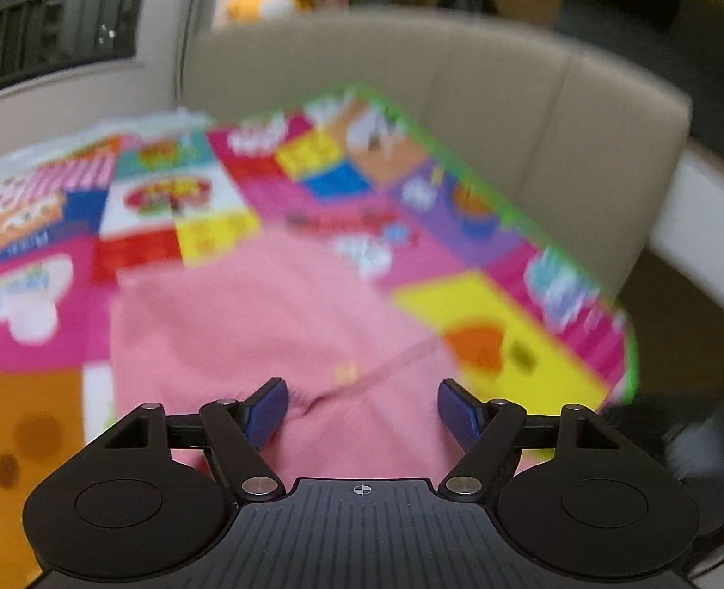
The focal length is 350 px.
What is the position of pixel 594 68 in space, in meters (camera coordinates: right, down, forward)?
(0.305, -0.301, 0.308)

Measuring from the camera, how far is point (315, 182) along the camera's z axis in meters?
0.496

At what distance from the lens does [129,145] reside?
1.895 ft

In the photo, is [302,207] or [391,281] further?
[302,207]

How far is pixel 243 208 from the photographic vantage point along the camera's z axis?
40.3 centimetres

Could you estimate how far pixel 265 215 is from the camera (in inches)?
15.43

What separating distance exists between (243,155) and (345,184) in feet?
0.684

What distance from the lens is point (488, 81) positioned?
1.361 feet

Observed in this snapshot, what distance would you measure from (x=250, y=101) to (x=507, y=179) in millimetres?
697

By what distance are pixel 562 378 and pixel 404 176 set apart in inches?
14.06

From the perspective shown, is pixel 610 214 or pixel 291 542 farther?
pixel 610 214

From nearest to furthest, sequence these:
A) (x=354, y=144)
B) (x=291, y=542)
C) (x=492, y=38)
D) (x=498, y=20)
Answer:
(x=291, y=542) → (x=492, y=38) → (x=354, y=144) → (x=498, y=20)

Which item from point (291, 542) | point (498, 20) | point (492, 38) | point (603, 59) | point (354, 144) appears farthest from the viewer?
point (498, 20)

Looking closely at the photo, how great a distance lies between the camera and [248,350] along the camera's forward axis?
148mm

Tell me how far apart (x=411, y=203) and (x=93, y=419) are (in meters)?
0.437

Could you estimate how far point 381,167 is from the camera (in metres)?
0.512

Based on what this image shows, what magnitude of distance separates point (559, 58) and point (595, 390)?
419 mm

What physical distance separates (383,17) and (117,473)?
0.700 meters

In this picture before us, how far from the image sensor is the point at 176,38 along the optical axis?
4.569 ft

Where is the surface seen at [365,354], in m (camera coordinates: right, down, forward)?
(0.001, 0.026, 0.151)

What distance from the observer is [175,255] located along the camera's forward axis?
301mm

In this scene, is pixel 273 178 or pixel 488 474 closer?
pixel 488 474

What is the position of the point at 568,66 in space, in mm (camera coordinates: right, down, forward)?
(276, -308, 331)
